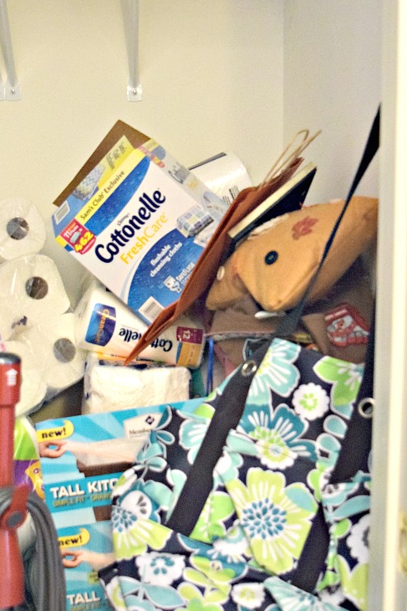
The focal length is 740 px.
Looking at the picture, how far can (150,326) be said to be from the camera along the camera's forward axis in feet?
4.58

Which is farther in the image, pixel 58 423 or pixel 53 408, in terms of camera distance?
pixel 53 408

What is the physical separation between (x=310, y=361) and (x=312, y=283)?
144mm

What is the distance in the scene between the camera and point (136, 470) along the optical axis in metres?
1.05

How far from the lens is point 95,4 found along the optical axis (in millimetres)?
1879

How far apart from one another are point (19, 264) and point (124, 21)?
74 cm

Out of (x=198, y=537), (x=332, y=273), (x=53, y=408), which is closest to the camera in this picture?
(x=198, y=537)

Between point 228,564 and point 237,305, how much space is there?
467 millimetres

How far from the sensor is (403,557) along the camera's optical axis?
777mm

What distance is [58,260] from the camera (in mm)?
1933

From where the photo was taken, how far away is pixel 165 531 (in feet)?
3.18

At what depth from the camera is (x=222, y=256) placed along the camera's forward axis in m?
1.34

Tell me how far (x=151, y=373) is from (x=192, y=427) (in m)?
0.45

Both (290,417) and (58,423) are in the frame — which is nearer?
(290,417)

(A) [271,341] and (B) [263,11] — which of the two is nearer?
(A) [271,341]

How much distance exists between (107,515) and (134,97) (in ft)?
3.73

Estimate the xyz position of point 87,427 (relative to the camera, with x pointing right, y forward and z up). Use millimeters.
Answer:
(-191, 1222, -199)

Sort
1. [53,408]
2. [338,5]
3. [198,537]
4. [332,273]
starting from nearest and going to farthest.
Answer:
[198,537]
[332,273]
[338,5]
[53,408]

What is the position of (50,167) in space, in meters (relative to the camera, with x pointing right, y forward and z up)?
(-0.40, 1.91, 0.36)

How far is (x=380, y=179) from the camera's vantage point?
2.59 ft

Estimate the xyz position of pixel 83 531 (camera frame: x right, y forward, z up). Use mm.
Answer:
(-187, 1160, -349)

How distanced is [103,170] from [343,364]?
76 cm

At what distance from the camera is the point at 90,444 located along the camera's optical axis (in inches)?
47.7
